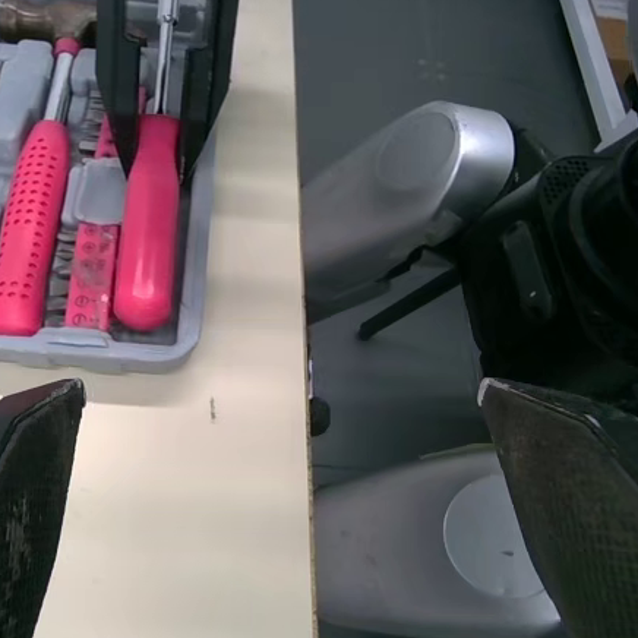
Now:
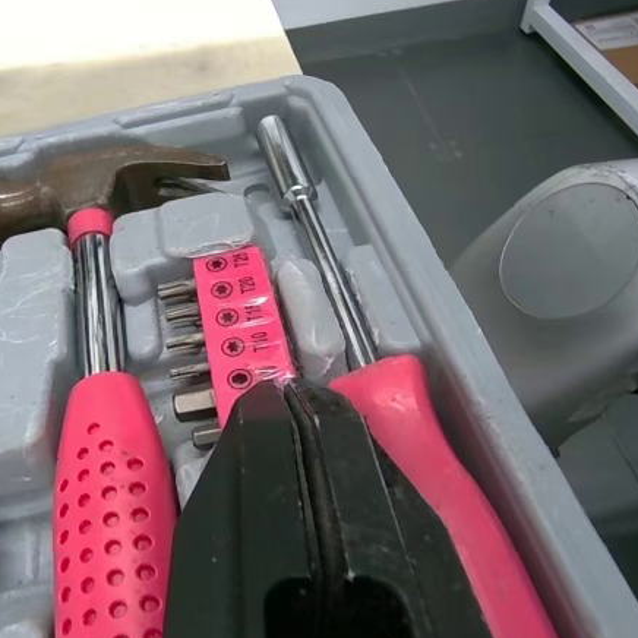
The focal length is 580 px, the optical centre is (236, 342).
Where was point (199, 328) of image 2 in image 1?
[102, 117]
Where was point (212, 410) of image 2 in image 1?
[94, 151]
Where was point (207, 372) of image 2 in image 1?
[97, 136]
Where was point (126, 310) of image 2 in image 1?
[72, 98]
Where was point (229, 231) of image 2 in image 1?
hidden
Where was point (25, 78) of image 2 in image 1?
out of view
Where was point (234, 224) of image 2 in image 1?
hidden
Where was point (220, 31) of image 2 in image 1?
out of view
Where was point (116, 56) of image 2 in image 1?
out of view
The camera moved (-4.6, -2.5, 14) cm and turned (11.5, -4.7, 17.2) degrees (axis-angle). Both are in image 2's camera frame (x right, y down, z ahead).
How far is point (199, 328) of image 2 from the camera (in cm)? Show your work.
Same point in image 1: (102, 117)
Lens distortion: small
Without the rotation = (102, 117) rotated by (-11.5, 4.7, -17.2) degrees = (116, 283)
Shift in x = 116 − 199 = -83 px
Pixels from centre = 116 − 236 = -120 px
Depth = (focal length × move right − pixels from centre × move ahead) / shift = (580 × (-4.6) − (-120) × 14) / (-83) = (-2668 − (-1680)) / (-83) = -988 / (-83) = 11.9 cm
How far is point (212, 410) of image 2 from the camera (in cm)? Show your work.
Same point in image 1: (94, 151)
Lens distortion: small
Without the rotation = (94, 151) rotated by (-11.5, 4.7, -17.2) degrees = (117, 314)
Shift in y = 314 − 410 = -96 px
Pixels from centre = 314 − 342 = -28 px
Depth = (focal length × move down − pixels from centre × move ahead) / shift = (580 × (-2.5) − (-28) × 14) / (-96) = (-1450 − (-392)) / (-96) = -1058 / (-96) = 11.0 cm
